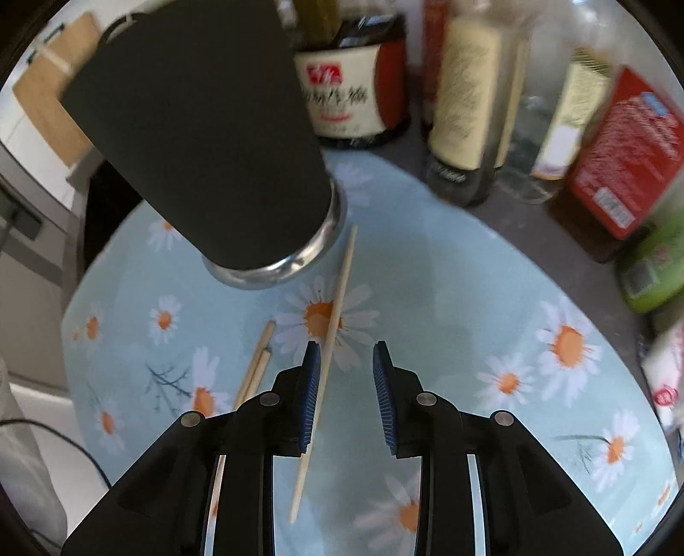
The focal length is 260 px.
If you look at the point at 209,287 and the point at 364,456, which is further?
the point at 209,287

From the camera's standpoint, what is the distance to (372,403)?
0.426 ft

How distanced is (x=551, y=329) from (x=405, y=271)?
105mm

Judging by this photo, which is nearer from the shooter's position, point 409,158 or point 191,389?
point 191,389

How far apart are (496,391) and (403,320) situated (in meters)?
0.070

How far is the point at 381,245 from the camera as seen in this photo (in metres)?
0.166

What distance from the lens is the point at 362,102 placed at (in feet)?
0.520

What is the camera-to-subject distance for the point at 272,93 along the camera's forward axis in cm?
8.2

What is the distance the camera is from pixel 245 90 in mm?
71

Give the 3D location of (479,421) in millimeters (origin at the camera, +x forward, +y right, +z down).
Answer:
(69, 45, 45)

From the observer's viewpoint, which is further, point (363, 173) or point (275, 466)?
point (363, 173)

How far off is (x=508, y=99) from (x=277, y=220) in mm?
141

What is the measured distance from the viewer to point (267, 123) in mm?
90

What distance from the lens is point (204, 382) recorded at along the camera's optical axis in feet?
0.486

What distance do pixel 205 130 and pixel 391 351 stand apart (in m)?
0.137

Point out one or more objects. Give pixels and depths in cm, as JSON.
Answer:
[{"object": "black holder", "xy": [205, 141], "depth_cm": 7.7}, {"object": "flowery mat", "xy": [492, 300], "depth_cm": 14.0}]

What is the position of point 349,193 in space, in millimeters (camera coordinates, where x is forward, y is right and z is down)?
(186, 6, -67)

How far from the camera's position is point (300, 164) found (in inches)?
4.79
